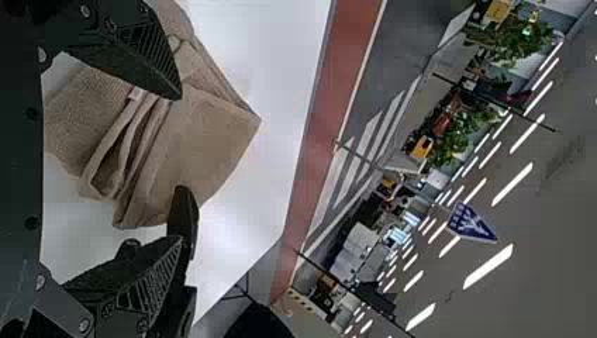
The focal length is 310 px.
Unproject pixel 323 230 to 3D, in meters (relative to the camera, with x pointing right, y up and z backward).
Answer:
(0.515, -1.318, -6.438)

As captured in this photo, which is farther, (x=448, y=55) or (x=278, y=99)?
(x=448, y=55)

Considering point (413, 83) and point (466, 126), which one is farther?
point (466, 126)

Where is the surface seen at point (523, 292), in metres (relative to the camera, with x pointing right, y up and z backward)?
(2.674, -1.484, -3.595)

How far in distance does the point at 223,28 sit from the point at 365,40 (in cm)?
280.1

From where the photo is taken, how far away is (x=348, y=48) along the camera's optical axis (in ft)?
8.676

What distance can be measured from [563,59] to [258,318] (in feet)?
34.485

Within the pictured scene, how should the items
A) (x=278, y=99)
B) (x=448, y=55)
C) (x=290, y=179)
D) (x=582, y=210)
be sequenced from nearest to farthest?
(x=278, y=99)
(x=290, y=179)
(x=582, y=210)
(x=448, y=55)

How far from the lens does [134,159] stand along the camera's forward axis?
0.329 m

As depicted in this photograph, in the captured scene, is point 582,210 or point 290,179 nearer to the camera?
point 290,179

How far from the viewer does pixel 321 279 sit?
922.6 cm

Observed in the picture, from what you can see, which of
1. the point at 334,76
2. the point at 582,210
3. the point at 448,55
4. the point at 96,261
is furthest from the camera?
the point at 448,55

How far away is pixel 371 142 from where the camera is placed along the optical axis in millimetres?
5577

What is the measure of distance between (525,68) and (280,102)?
12088 mm

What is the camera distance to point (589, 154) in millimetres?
4113

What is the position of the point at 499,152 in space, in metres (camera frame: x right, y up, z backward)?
(5.539, 0.414, -8.361)

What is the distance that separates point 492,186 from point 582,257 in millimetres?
4497

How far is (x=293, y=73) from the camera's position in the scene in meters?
0.525

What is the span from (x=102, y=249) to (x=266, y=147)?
315 mm

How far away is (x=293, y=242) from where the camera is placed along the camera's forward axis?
5005 mm

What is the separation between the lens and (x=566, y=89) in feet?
21.815

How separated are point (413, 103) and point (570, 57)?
5.164 meters

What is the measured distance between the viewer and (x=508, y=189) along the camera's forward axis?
6044 mm
